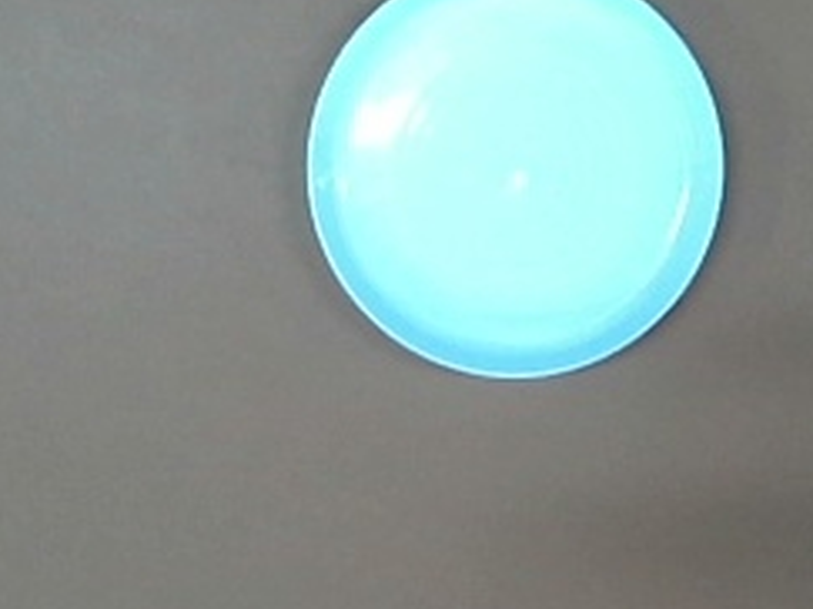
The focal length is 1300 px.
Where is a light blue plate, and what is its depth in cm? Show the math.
Position in the image: (516, 165)
Opposite edges: (306, 168), (727, 168)
Size in the image = 727 - 306 = 421 px
Actual size: about 18.8 cm
Distance = focal length * actual size / size in the image = 1300 * 18.8 / 421 = 58.1 cm
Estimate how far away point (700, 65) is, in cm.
59.0
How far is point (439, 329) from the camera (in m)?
0.596
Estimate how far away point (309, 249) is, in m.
0.600
